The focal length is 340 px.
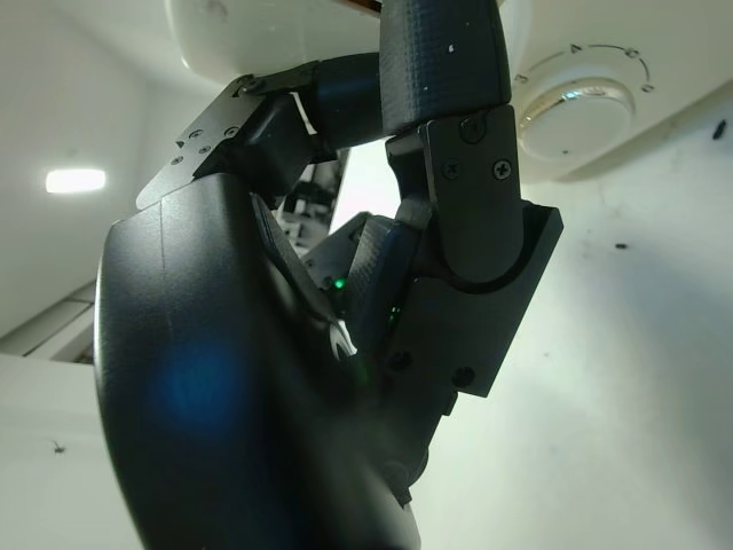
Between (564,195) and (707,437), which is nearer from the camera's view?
(707,437)

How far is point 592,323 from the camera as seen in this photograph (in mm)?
141

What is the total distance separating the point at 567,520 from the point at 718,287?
0.10 metres

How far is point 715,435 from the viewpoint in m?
0.10

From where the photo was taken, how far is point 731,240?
0.10m

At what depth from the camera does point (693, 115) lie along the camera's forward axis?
0.12 meters

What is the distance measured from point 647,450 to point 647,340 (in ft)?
0.12

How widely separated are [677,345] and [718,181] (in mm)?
55

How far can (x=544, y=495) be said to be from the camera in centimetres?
14.6

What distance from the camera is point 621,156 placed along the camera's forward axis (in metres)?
0.14

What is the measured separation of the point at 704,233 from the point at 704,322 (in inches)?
1.16

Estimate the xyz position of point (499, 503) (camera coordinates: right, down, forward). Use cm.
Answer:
(7.0, 11.7, 16.7)

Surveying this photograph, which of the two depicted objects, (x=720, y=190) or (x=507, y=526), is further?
(x=507, y=526)

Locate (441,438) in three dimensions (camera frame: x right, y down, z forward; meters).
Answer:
(0.055, 0.112, 0.222)

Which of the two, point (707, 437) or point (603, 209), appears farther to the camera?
point (603, 209)

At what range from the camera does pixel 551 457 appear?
0.482ft

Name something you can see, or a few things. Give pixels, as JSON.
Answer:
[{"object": "browning dial", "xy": [574, 111]}]

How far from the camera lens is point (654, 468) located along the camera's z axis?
0.362ft
